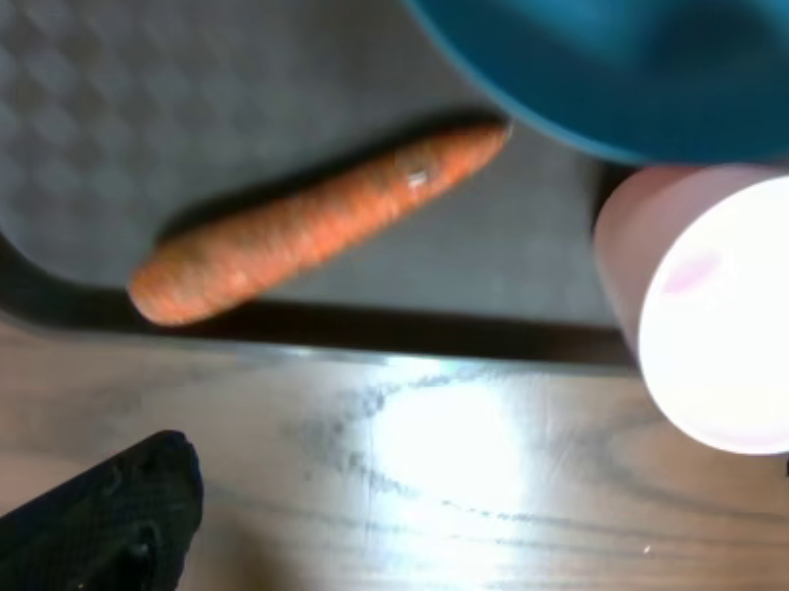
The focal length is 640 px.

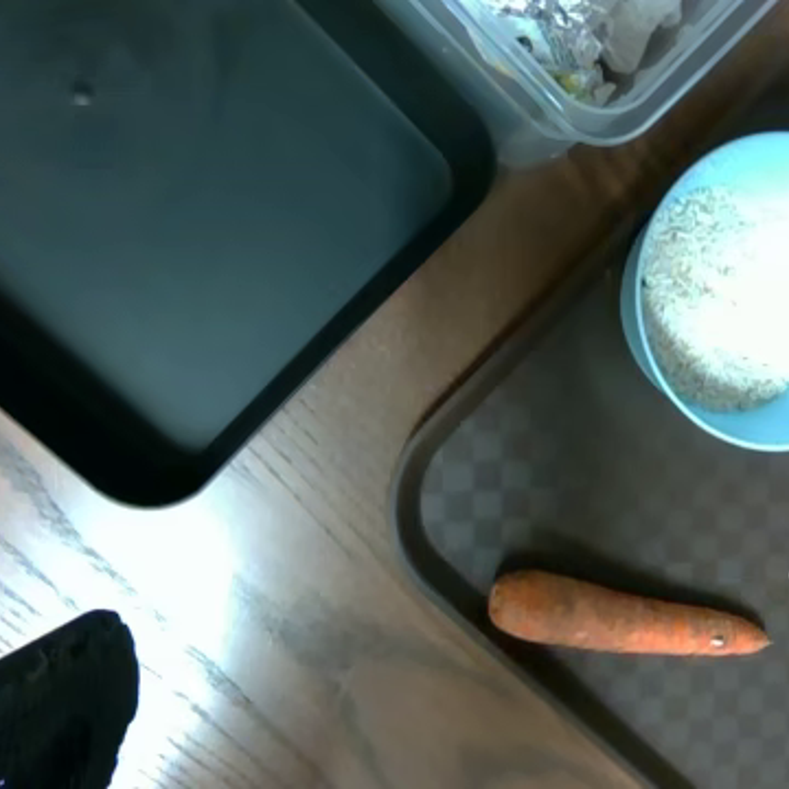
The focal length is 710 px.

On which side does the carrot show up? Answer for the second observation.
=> right
